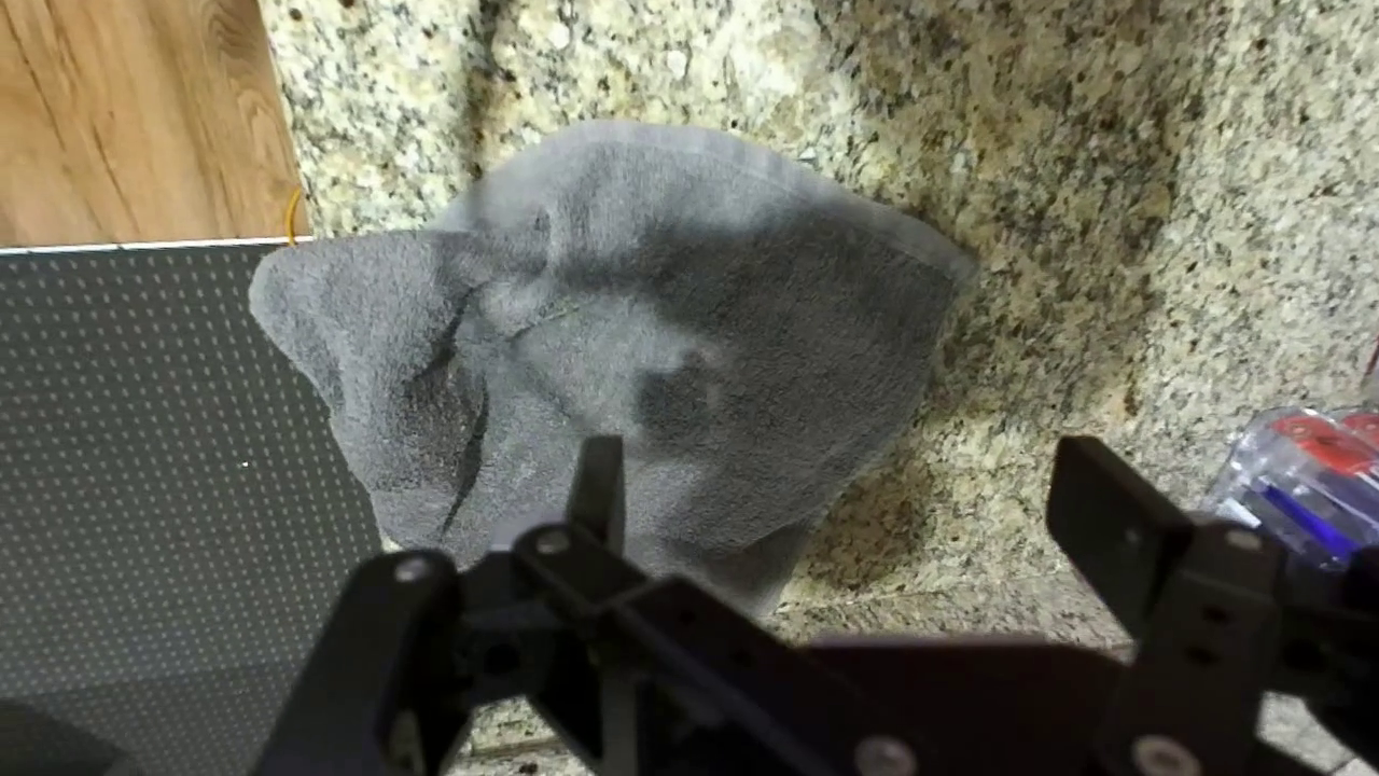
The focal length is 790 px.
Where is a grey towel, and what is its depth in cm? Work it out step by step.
Location: (690, 322)
Edge pixels: (249, 290), (920, 404)
Size in the image = sqrt((920 - 249)**2 + (404 - 290)**2) = 681 px
Real size ~ 35.7 cm
Depth = focal length * real size / size in the image = 790 * 35.7 / 681 = 41.4 cm
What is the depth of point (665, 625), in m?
0.089
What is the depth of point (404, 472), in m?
0.374
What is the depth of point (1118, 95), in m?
0.435
